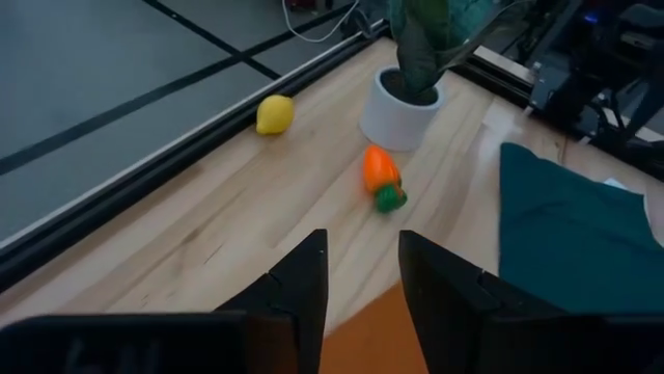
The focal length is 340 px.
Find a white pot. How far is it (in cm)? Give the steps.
Pixel: (395, 121)
Opposite edges: (368, 98), (429, 123)
Size in the image = √((429 - 368)² + (123 - 98)²) = 66 px
Physical size ≈ 8.6 cm
Distance from the camera = focal length × physical size / size in the image = 340 × 8.6 / 66 = 44.3 cm
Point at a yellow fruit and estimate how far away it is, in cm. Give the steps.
Pixel: (275, 113)
Opposite edges: (275, 96), (275, 133)
Size in the image = 133 - 96 = 37 px
Physical size ≈ 4.5 cm
Distance from the camera = focal length × physical size / size in the image = 340 × 4.5 / 37 = 41.4 cm
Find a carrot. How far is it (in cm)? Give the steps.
Pixel: (381, 176)
Opposite edges: (365, 186), (398, 170)
Size in the image = √((398 - 365)² + (186 - 170)²) = 37 px
Physical size ≈ 4.1 cm
Distance from the camera = focal length × physical size / size in the image = 340 × 4.1 / 37 = 37.7 cm
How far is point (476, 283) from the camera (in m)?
0.069
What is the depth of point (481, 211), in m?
0.426
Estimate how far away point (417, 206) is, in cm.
40.6
